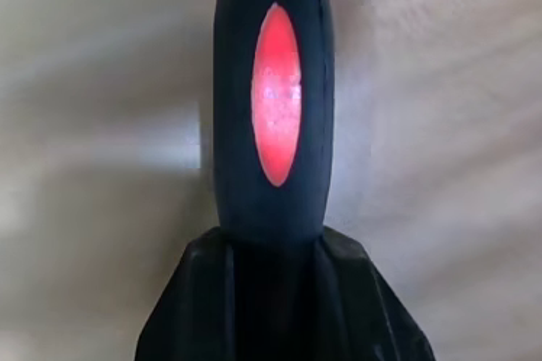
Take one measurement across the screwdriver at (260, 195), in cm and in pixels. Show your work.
Actual span: about 2.0 cm
Edges: (216, 195), (326, 195)
Apparent span = 326 - 216 = 110 px
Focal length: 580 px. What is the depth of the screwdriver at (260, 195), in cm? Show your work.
Distance = focal length * actual span / apparent span = 580 * 2.0 / 110 = 10.5 cm
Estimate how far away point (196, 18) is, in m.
0.12
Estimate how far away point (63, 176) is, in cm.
12.2
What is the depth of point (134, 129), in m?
0.12
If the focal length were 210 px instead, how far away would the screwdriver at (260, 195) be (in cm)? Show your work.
Distance = focal length * actual span / apparent span = 210 * 2.0 / 110 = 3.8 cm
